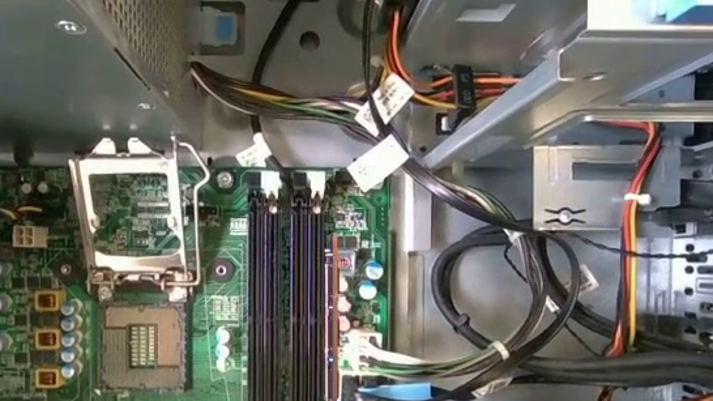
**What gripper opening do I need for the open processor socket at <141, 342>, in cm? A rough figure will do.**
roughly 4 cm

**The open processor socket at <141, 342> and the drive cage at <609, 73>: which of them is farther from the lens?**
the open processor socket

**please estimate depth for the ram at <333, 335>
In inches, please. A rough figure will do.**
roughly 9 in

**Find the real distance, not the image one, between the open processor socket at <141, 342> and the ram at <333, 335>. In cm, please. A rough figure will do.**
roughly 9 cm

